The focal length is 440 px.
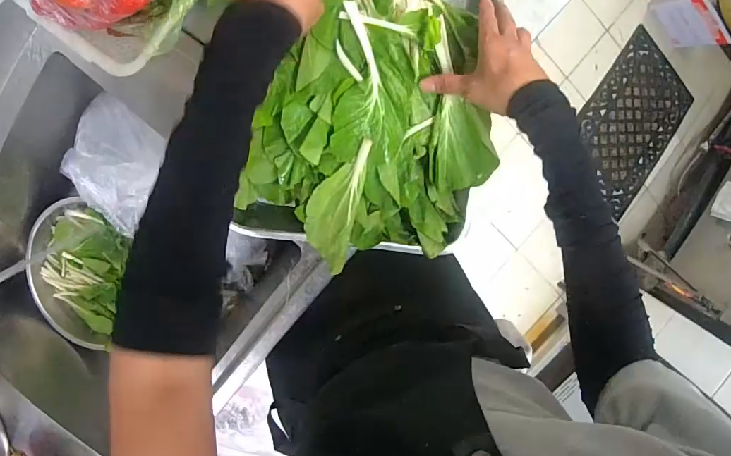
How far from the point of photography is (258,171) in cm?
51.1

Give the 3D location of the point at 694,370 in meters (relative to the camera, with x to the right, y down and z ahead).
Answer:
(0.871, 0.357, 0.853)

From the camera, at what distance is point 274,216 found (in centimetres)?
54.8

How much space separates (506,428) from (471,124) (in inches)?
12.88

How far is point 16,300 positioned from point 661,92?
2.40m

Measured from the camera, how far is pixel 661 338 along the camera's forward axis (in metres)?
1.01

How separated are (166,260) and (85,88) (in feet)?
2.12

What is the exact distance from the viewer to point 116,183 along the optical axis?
0.66m

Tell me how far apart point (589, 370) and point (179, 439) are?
0.36 meters

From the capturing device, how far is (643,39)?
1443mm

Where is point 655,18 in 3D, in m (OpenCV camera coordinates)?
(1.245, -0.931, 1.404)

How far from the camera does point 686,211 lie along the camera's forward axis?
1.43 meters

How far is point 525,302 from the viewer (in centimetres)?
160.5

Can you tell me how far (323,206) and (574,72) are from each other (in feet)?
4.52

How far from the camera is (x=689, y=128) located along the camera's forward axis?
1.55m

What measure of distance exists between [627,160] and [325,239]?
1560 millimetres

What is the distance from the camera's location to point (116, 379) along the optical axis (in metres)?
0.24

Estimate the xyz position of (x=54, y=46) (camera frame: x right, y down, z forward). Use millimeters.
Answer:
(-457, -279, 479)
